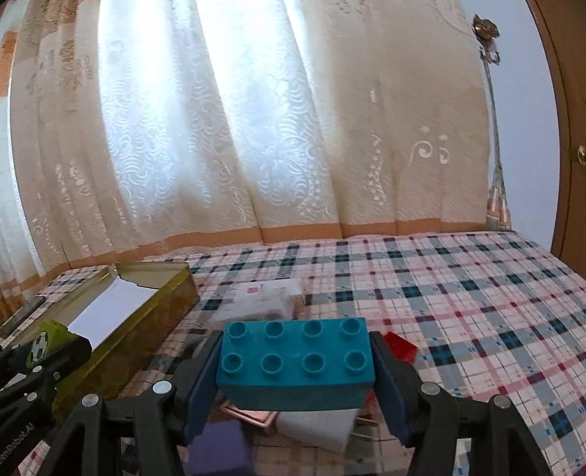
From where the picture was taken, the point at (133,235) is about 0.508 m away.
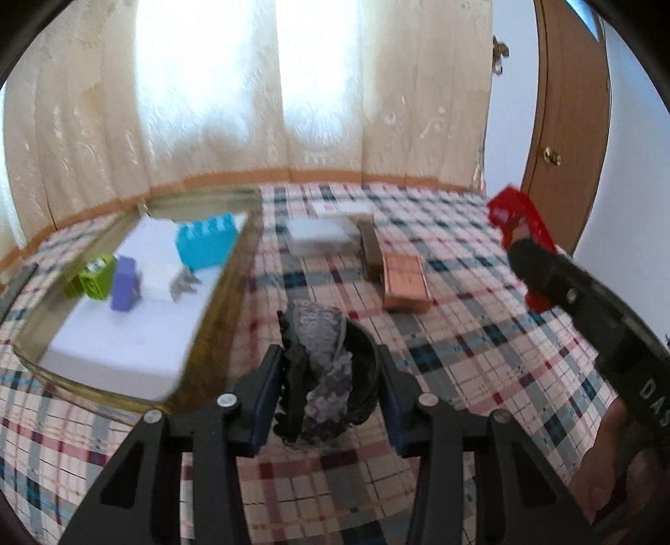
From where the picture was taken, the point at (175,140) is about 0.358 m away.
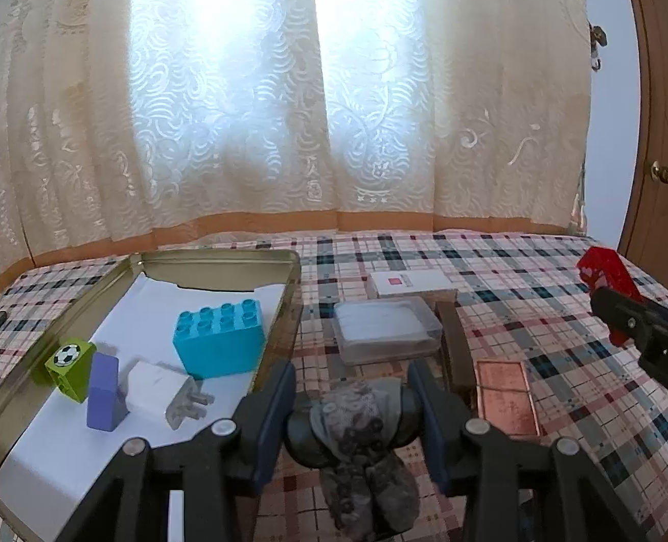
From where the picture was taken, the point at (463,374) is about 0.182 m away.
